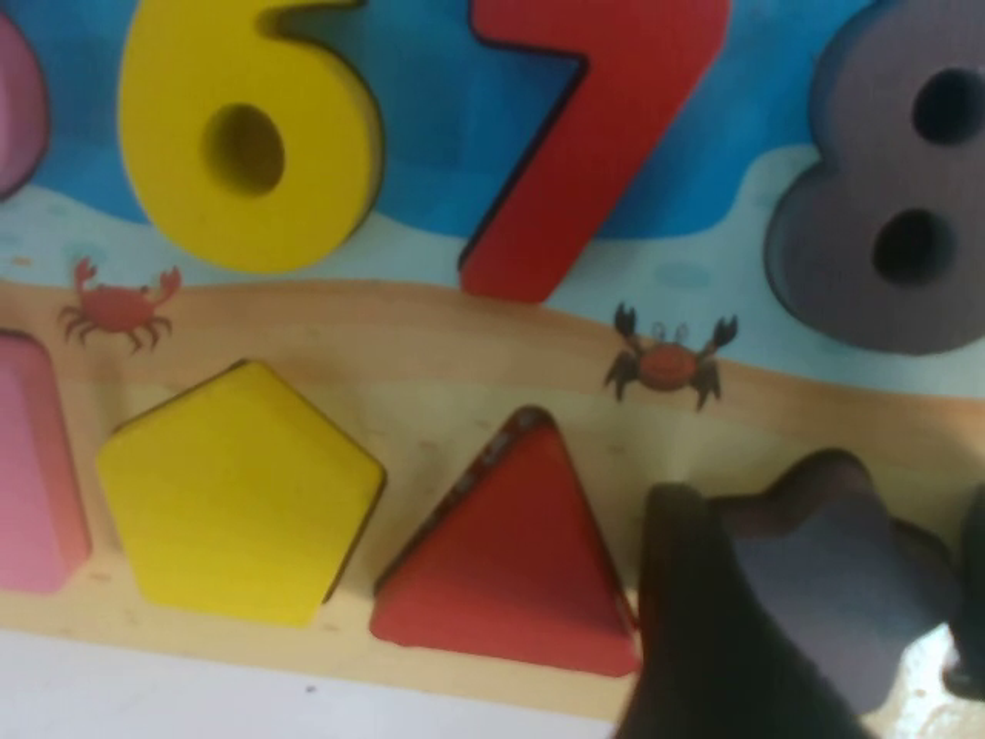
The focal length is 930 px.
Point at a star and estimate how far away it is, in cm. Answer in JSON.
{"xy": [862, 593], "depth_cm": 11.5}
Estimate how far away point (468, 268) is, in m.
0.109
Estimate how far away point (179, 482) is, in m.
0.121
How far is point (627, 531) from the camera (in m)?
0.125
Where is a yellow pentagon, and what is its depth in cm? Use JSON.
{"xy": [239, 493], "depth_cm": 12.1}
